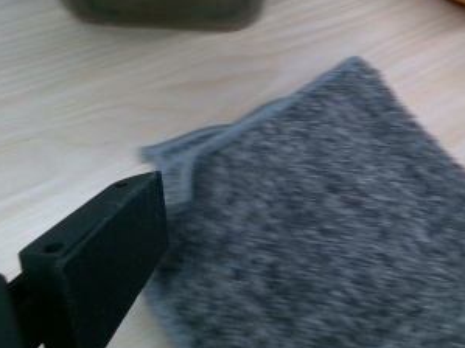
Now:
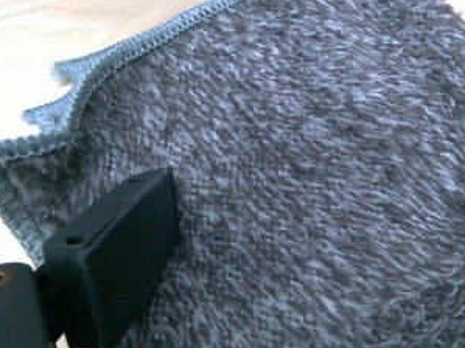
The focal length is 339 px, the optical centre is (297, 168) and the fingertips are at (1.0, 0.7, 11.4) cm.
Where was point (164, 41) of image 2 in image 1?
[230, 139]
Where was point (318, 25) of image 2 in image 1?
[330, 131]
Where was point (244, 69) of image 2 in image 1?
[283, 159]
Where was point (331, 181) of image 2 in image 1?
[345, 238]
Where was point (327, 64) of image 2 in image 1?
[337, 158]
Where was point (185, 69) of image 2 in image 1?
[244, 158]
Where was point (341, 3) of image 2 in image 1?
[346, 117]
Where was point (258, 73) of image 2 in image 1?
[292, 163]
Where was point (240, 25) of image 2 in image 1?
[279, 129]
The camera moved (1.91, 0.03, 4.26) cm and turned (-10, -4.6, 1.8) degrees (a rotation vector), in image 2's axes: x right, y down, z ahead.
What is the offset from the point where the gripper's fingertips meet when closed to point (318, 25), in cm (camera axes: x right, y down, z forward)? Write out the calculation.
In image 1: (330, 131)
Lens distortion: small
With the camera's turn undone = (330, 131) rotated by (10, 4.6, -1.8) degrees = (357, 67)
Shift in y = 67 − 25 = 42 px
Pixels from centre = 67 − 168 = -101 px
Depth = (focal length × move down − pixels from centre × move ahead) / shift = (339 × 0.03 − (-101) × 4.26) / 42 = (10.17 − (-430.26)) / 42 = 440.43 / 42 = 10.5 cm
Right of the camera = (x − centre x) × depth / focal length = (318 − 297) × 10.5 / 339 = 0.7 cm
Down from the camera = (y − centre y) × depth / focal length = (25 − 168) × 10.5 / 339 = -4.4 cm
Offset = (right, down, depth) − fingertips = (0.7, -4.4, 10.5) − (1.0, 0.7, 11.4) = (-0.3, -5.1, -0.9) cm
Between the fingers? no
